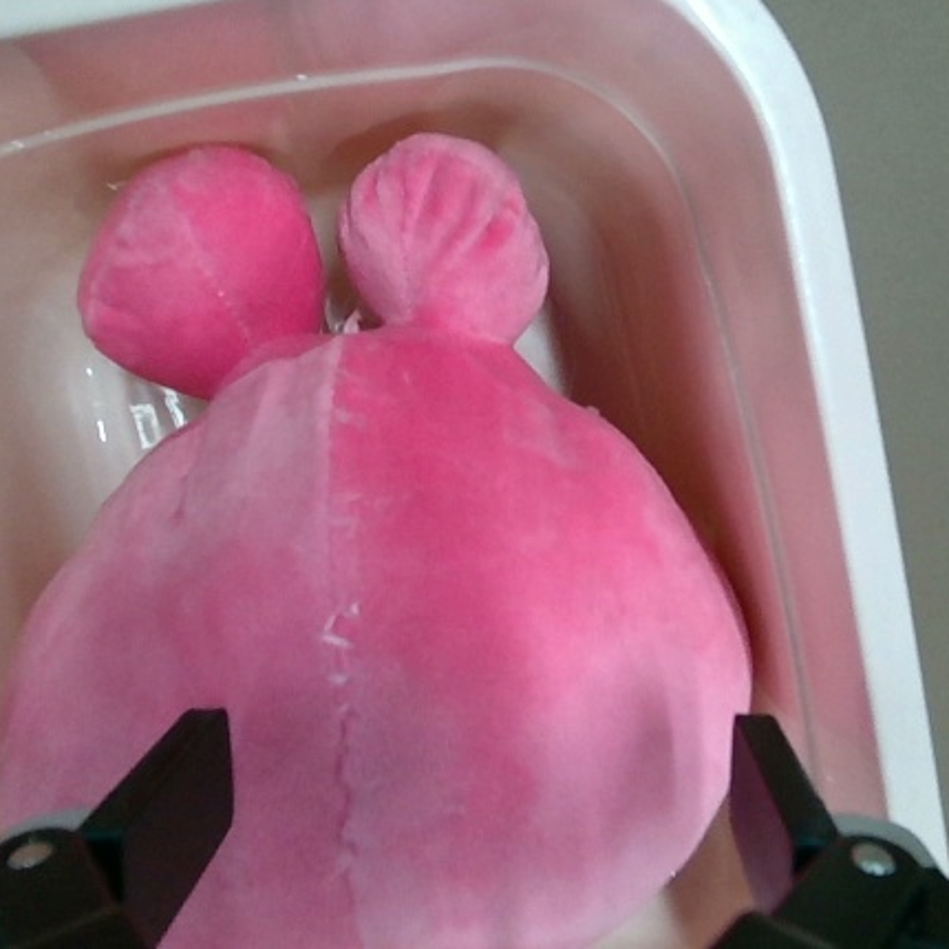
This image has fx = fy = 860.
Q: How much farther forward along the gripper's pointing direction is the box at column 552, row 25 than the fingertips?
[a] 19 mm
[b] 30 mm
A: [b]
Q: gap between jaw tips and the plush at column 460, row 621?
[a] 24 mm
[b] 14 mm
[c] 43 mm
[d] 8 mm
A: [a]
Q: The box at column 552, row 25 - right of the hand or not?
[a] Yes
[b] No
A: [a]
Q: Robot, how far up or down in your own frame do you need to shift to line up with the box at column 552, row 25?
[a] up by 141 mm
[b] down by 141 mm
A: [a]
